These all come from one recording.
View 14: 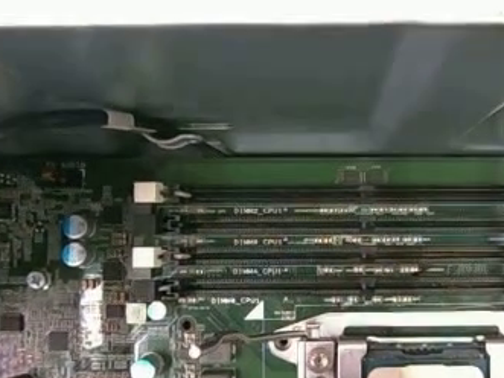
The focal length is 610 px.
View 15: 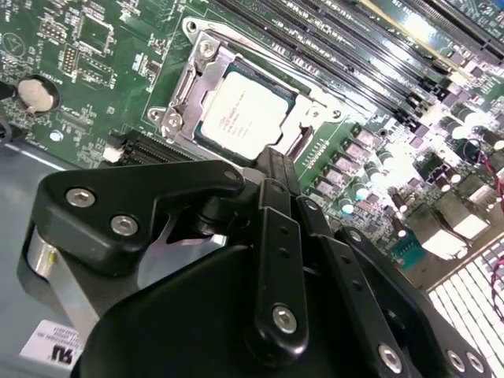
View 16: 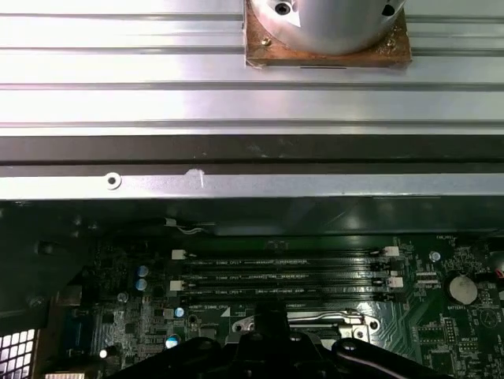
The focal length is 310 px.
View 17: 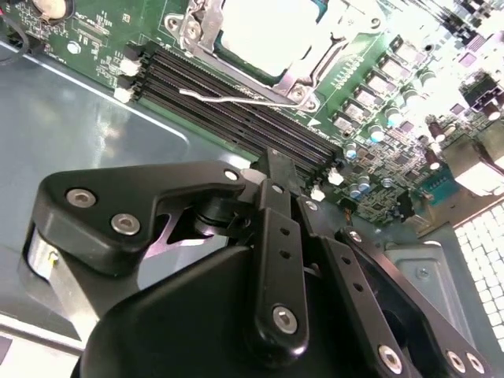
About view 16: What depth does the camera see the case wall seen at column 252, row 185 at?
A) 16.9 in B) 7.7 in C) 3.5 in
C) 3.5 in
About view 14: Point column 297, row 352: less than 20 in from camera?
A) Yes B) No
A) Yes
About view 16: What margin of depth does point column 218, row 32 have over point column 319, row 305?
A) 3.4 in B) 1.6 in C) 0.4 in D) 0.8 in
A) 3.4 in
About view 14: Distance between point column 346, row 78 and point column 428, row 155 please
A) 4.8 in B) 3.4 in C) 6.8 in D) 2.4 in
B) 3.4 in
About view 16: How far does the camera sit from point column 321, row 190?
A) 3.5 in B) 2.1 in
A) 3.5 in
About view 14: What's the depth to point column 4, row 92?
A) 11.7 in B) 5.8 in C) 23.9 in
B) 5.8 in
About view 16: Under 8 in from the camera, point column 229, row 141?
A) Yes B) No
A) Yes
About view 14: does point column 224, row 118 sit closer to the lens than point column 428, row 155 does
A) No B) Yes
B) Yes
